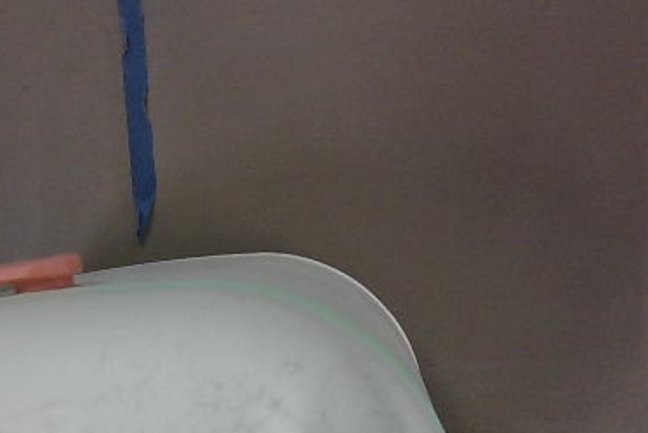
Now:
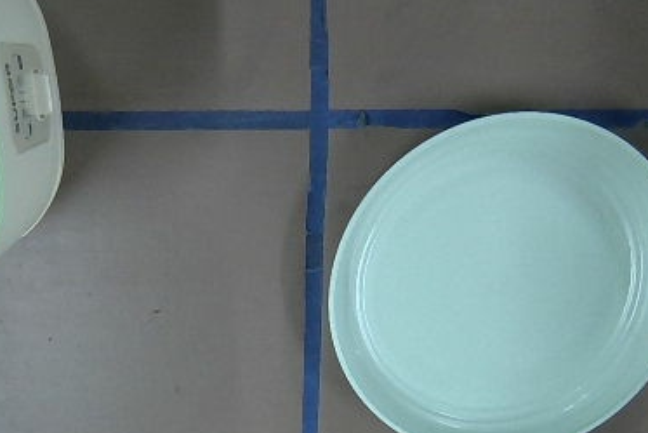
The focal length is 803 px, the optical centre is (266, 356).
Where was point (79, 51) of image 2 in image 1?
[439, 382]
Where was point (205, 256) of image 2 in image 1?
out of view
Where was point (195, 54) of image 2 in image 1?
[597, 382]
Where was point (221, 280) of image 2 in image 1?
out of view
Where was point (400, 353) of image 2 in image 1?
out of view
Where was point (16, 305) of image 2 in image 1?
out of view
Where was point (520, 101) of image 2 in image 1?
out of view
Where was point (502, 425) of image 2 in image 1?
out of view
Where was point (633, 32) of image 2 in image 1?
out of view
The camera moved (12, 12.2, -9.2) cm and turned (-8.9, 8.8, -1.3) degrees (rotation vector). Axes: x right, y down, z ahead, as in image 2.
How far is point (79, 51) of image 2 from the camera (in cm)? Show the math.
Match in image 1: (439, 382)
Lens distortion: small
With the camera's turn undone = (439, 382) rotated by (8.9, -8.8, 1.3) degrees = (314, 260)
Disparity in x = 314 − 79 = 235 px
Pixels from centre = 314 − 266 = 48 px
Depth = (focal length × move right − pixels from centre × move ahead) / disparity = (803 × 12 − 48 × (-9.2)) / 235 = (9636 − (-441.6)) / 235 = 10077.6 / 235 = 42.9 cm
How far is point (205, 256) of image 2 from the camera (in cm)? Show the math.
Match in image 1: out of view, so can't triangulate
Depth by eye ≈ 46.7 cm
